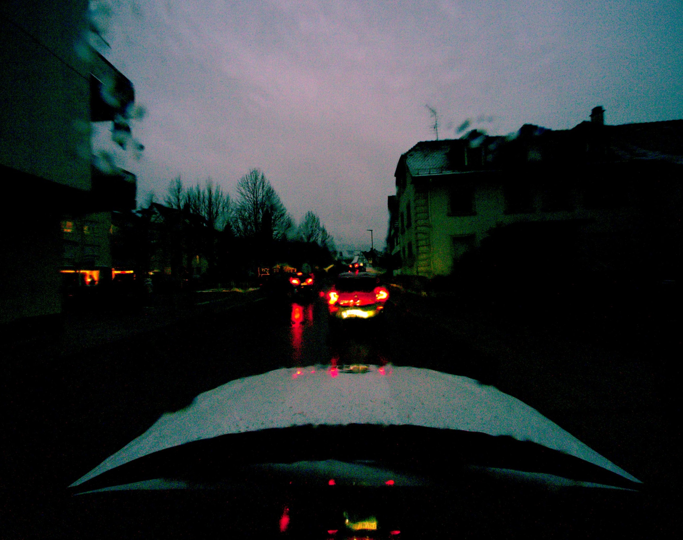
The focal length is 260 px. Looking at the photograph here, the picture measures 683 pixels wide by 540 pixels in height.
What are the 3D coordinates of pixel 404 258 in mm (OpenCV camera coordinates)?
(4608, -786, 20150)

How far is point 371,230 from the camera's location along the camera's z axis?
6391mm

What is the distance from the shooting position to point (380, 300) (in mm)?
6493

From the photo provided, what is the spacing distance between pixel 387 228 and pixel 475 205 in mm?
15961

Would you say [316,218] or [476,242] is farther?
[316,218]

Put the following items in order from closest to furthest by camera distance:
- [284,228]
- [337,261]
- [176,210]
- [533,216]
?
1. [176,210]
2. [533,216]
3. [284,228]
4. [337,261]

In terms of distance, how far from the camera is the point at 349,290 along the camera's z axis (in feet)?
21.4

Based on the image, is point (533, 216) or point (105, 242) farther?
point (105, 242)

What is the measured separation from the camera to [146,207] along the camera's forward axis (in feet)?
33.2

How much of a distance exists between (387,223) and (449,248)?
1594cm

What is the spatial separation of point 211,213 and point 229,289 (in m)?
9.85

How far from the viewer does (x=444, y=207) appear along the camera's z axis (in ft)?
47.3

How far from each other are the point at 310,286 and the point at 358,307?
27.6 feet

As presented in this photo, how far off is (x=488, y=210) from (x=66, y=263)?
684 inches

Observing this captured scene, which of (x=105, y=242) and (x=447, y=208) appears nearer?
(x=447, y=208)

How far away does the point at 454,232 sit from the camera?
14364 millimetres

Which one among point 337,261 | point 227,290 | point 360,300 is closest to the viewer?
point 360,300

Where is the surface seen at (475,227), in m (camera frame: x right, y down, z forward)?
(7.22, -2.27, 14.25)

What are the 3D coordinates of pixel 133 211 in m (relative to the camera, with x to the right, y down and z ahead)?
(-6.94, -1.84, 8.32)

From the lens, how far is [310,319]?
310 inches

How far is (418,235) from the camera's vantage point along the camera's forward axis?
47.7 feet

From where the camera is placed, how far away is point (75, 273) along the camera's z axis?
6.91m

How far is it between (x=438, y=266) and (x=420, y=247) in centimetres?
152
